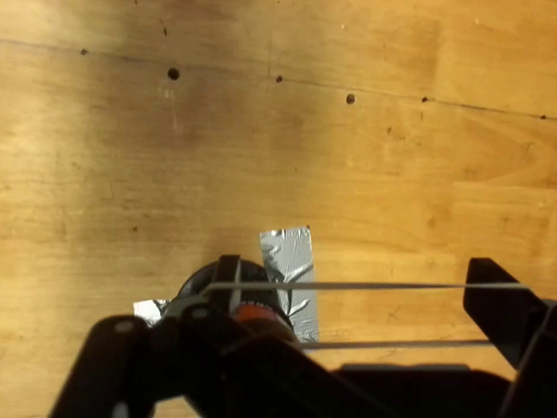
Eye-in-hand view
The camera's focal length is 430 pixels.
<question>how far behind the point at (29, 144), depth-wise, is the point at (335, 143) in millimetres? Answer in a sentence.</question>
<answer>The depth gap between the point at (29, 144) and the farther point at (335, 143) is 67 mm.</answer>
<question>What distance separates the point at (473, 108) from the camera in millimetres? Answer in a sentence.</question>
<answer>The range from the camera to the point at (473, 108) is 427 mm.</answer>
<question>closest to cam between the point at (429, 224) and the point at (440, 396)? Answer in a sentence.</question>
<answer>Of the point at (429, 224) and the point at (440, 396), the shallower in depth is the point at (440, 396).</answer>
